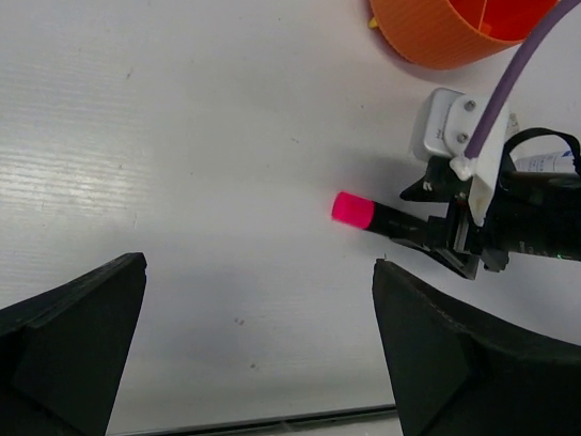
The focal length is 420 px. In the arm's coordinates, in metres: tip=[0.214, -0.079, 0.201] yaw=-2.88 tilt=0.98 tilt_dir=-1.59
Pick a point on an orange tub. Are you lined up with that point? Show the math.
Orange tub: at (444, 22)
Spot straight below the gripper: (173, 249)
Error right in the picture ~ 0.189 m
Error up in the picture ~ 0.177 m
Picture right, in the arm's axes = (cos(yaw), sin(yaw)) = (cos(-2.88), sin(-2.88)) = (-0.966, -0.259)
Picture up, in the arm's axes = (-sin(yaw), cos(yaw)) = (0.259, -0.966)
Move = error right * picture right + error up * picture up = 0.189 * (-0.966, -0.259) + 0.177 * (0.259, -0.966) = (-0.137, -0.220) m
Goal = tip + move = (0.214, -0.079) + (-0.137, -0.220) = (0.077, -0.299) m
Length of the move = sqrt((-0.137)**2 + (-0.220)**2) = 0.259 m
Lined up (within 0.02 m)? 0.259 >= 0.02, so no
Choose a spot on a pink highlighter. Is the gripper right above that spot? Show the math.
Pink highlighter: at (354, 209)
Spot straight below the gripper: (173, 249)
Error right in the picture ~ 0.152 m
Error up in the picture ~ 0.035 m
Picture right, in the arm's axes = (cos(yaw), sin(yaw)) = (cos(-2.88), sin(-2.88)) = (-0.966, -0.259)
Picture up, in the arm's axes = (-sin(yaw), cos(yaw)) = (0.259, -0.966)
Move = error right * picture right + error up * picture up = 0.152 * (-0.966, -0.259) + 0.035 * (0.259, -0.966) = (-0.138, -0.073) m
Goal = tip + move = (0.214, -0.079) + (-0.138, -0.073) = (0.076, -0.152) m
Length of the move = sqrt((-0.138)**2 + (-0.073)**2) = 0.156 m
Lined up (within 0.02 m)? 0.156 >= 0.02, so no
